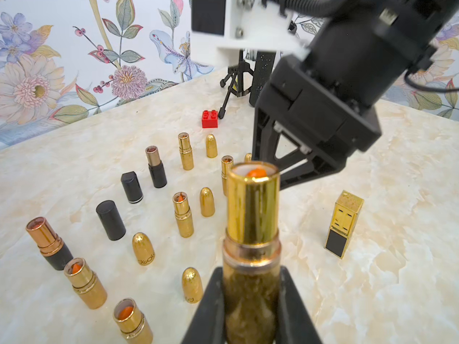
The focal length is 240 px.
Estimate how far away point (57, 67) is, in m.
0.501
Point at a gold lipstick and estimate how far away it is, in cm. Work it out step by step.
Pixel: (251, 242)
Edge pixels: (223, 260), (279, 260)
Size in the image = 279 - 223 = 56 px
Physical size: about 1.7 cm
Distance = focal length * physical size / size in the image = 240 * 1.7 / 56 = 7.3 cm
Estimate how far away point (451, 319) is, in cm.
24.0
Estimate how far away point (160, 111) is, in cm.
56.5
